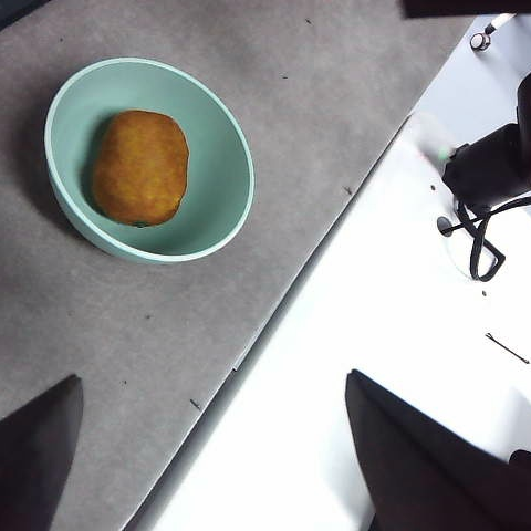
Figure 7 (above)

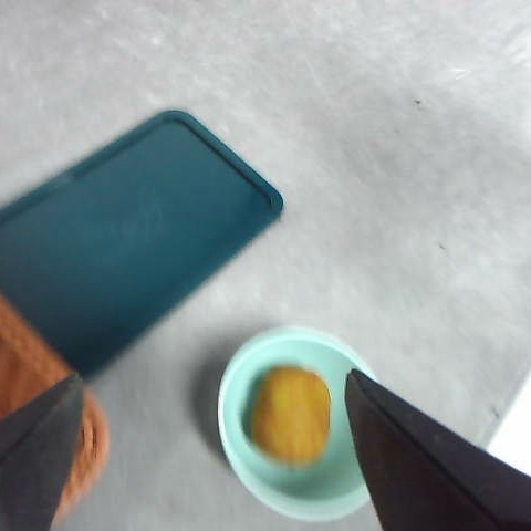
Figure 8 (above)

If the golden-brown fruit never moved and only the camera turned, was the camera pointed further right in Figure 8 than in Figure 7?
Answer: No
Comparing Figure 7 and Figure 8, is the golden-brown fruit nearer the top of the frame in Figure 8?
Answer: No
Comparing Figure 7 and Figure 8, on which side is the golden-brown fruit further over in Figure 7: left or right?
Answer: Left
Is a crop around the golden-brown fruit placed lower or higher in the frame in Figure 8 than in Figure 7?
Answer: Lower
